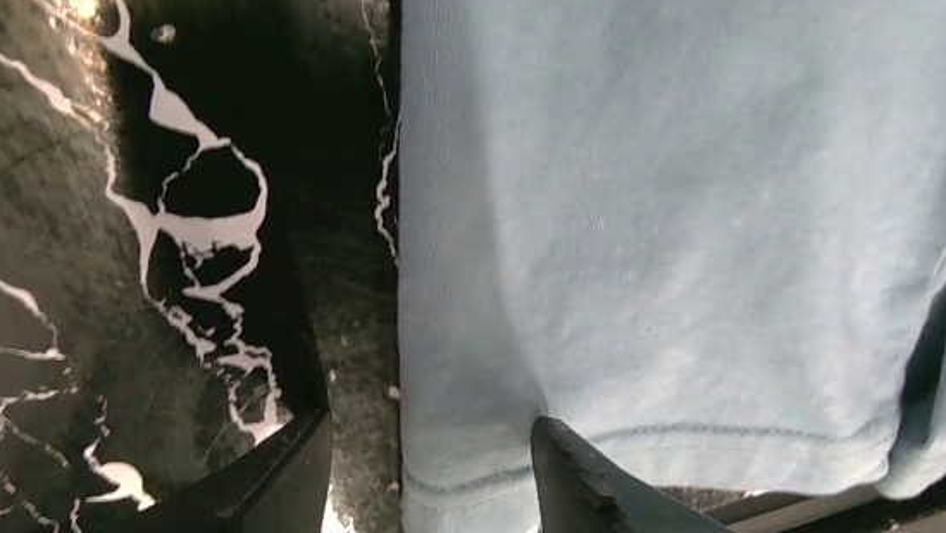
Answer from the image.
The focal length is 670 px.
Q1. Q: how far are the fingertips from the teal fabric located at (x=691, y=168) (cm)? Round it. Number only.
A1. 8

